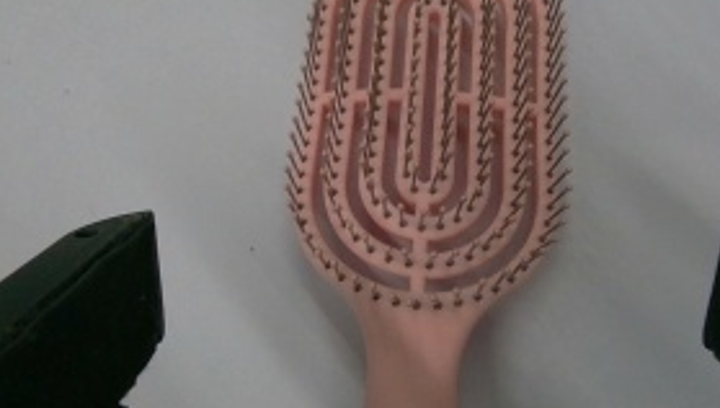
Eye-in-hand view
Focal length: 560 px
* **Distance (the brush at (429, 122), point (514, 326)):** 0.06 metres.
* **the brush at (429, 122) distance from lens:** 0.15 metres.
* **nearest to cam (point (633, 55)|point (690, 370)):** Point (690, 370).
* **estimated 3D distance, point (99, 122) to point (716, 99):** 0.18 metres.
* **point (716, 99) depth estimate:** 0.16 metres.
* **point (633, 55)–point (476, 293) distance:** 0.09 metres.
